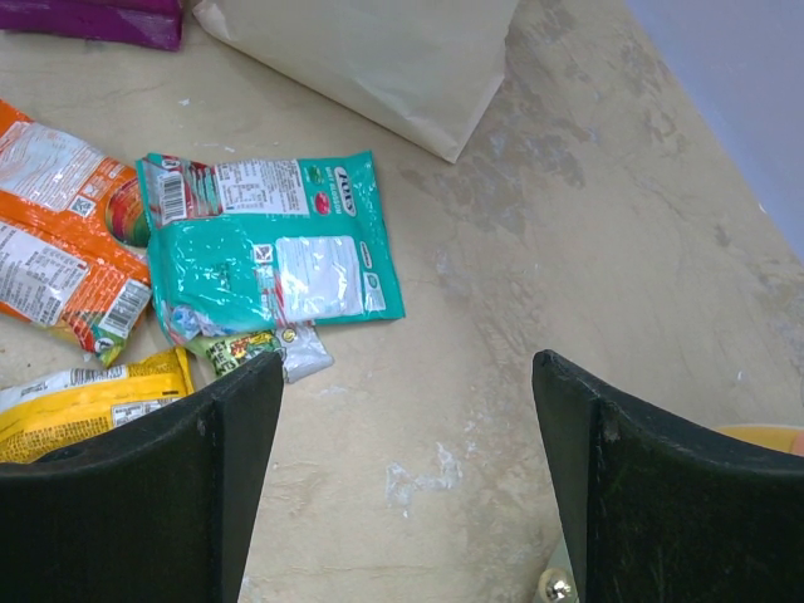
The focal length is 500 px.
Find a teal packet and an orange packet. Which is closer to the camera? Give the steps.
Teal packet: at (264, 244), depth ≈ 33.7 cm
Orange packet: at (70, 279), depth ≈ 30.4 cm
Depths: 30.4 < 33.7
Closer: orange packet
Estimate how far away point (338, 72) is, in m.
0.373
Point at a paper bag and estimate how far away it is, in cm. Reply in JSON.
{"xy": [417, 65], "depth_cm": 34.7}
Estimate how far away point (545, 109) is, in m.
0.474
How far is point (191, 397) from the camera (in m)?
0.106
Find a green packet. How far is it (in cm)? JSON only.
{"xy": [303, 352], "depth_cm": 35.1}
